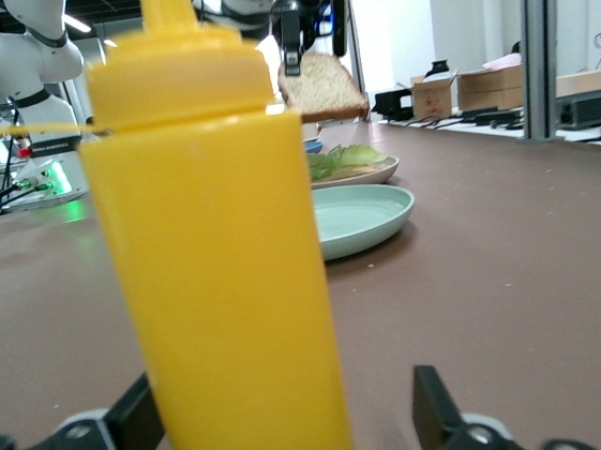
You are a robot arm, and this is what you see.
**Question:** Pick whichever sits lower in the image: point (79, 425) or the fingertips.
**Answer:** In the image, point (79, 425) appears lower than the fingertips.

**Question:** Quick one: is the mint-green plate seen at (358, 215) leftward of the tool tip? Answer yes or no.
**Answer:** No

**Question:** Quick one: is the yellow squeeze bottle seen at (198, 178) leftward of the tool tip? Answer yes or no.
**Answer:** Yes

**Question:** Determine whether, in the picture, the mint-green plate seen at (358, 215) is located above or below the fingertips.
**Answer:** The mint-green plate seen at (358, 215) appears above the fingertips in the picture.

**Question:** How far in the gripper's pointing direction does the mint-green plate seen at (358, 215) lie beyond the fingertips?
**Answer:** Something like 297 mm.

